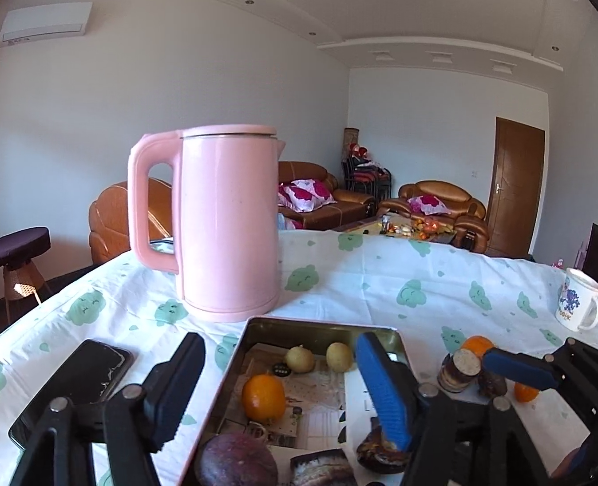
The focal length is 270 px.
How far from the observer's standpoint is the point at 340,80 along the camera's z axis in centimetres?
407.6

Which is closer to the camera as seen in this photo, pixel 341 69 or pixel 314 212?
pixel 314 212

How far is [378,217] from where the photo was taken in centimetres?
322.0

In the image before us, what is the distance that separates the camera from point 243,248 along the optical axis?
0.304 m

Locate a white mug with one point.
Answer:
(578,301)

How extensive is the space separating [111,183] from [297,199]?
5.797 feet

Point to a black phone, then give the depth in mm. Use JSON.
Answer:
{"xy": [74, 389], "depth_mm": 155}

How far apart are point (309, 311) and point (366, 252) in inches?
6.35

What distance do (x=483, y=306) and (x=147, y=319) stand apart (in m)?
0.514

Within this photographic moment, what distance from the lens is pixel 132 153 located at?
24.1 centimetres

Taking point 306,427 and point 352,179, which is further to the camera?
point 352,179

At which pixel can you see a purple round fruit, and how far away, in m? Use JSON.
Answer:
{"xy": [236, 469], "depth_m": 0.103}

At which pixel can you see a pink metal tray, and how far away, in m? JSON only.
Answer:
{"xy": [323, 325], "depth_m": 0.252}

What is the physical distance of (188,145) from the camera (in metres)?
0.260

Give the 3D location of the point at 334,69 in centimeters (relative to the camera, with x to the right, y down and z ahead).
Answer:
(65.3, -294.7, 391.0)

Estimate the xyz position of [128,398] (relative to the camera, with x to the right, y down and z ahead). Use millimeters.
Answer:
(-51, 46, 60)

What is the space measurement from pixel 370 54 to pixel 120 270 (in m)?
4.596

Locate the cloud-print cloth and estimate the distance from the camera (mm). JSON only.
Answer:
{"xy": [376, 283], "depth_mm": 416}

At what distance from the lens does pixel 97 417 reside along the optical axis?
0.052 meters

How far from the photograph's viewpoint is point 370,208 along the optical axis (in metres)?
3.615

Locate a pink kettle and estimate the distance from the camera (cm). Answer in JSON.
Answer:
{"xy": [225, 225], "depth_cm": 29.0}

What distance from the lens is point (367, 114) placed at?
4.272m

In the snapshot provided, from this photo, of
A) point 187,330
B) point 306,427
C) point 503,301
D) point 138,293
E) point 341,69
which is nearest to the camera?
point 306,427
